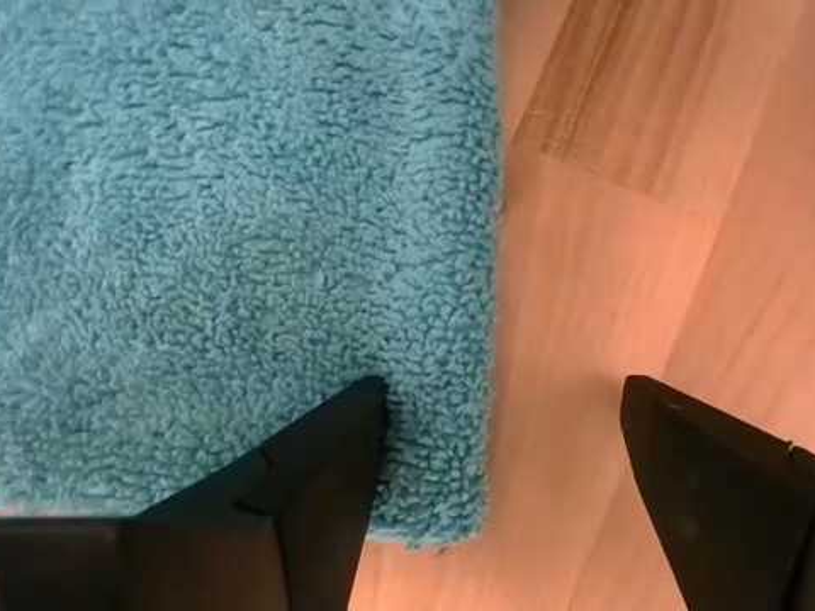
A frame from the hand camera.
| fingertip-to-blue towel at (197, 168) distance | 77 mm |
